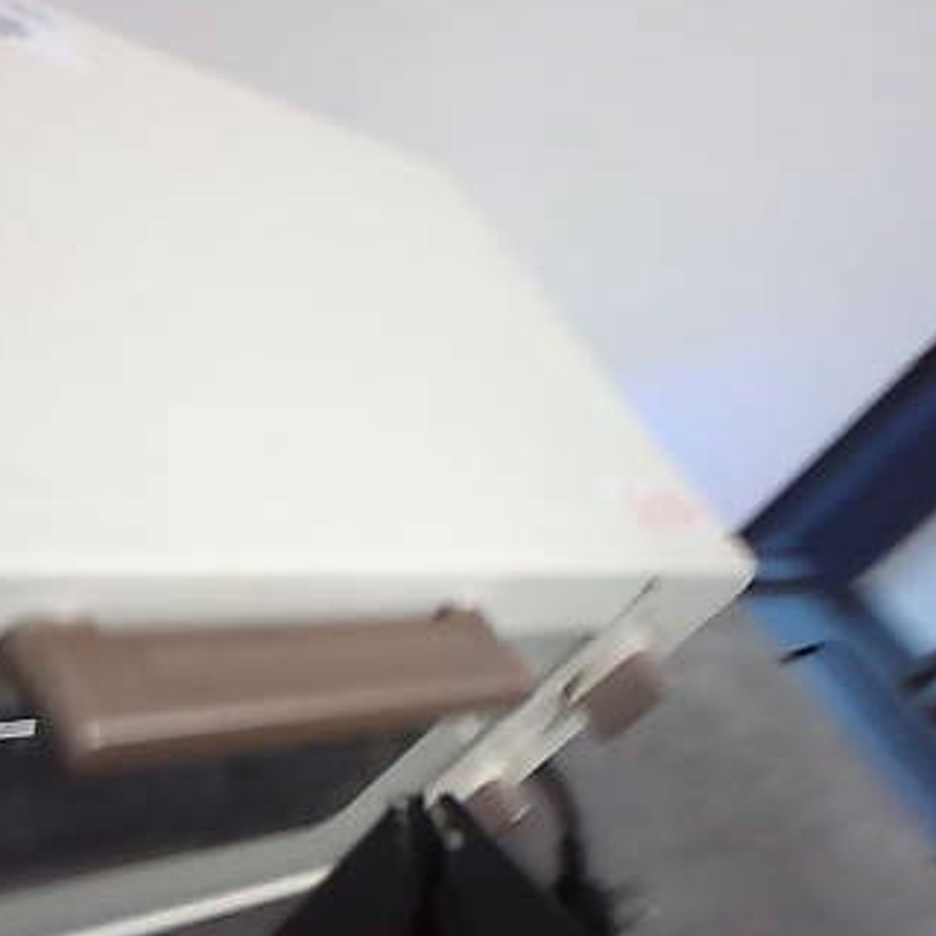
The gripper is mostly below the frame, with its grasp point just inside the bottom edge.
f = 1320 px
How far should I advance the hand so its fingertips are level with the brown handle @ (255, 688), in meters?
0.126 meters forward.

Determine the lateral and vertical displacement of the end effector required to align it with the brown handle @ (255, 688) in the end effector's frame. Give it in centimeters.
The gripper should go 3.4 centimeters to the left and 4.0 centimeters down.

